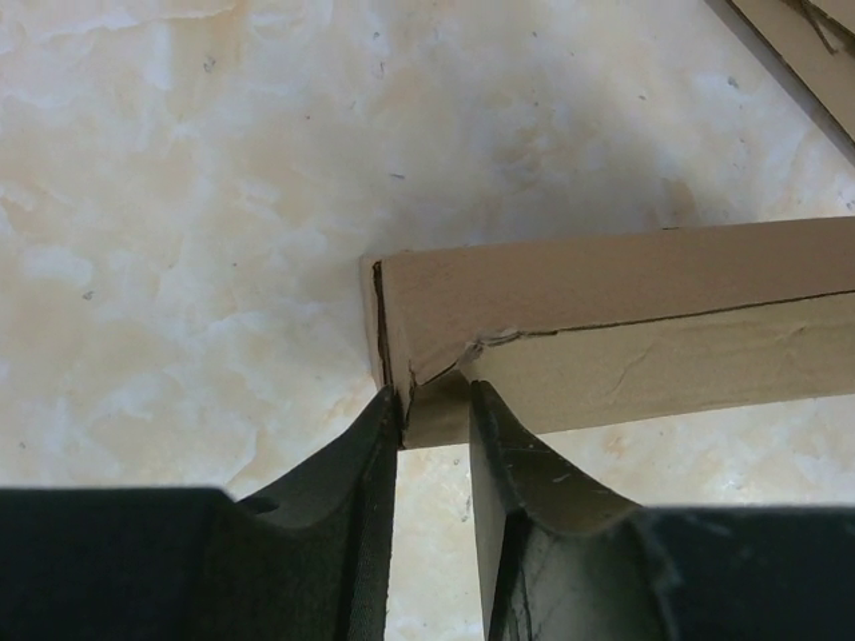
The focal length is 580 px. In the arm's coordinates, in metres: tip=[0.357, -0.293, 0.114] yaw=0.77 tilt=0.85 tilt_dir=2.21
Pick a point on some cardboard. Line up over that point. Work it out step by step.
Cardboard: at (846, 334)
Spot straight below the gripper: (437, 395)
Offset right in the picture ≈ 0.121 m
Offset up in the picture ≈ 0.014 m
Picture right, in the arm's axes = (cos(yaw), sin(yaw)) = (cos(0.77), sin(0.77)) = (0.718, 0.696)
Picture up, in the arm's axes = (-sin(yaw), cos(yaw)) = (-0.696, 0.718)
Move = offset right × picture right + offset up × picture up = 0.121 × (0.718, 0.696) + 0.014 × (-0.696, 0.718) = (0.077, 0.094) m
New position = tip + move = (0.357, -0.293) + (0.077, 0.094) = (0.434, -0.199) m
Length of the move = √(0.077² + 0.094²) = 0.122 m
Lined up before moving (within 0.02 m)? 0.122 ≥ 0.02, so no
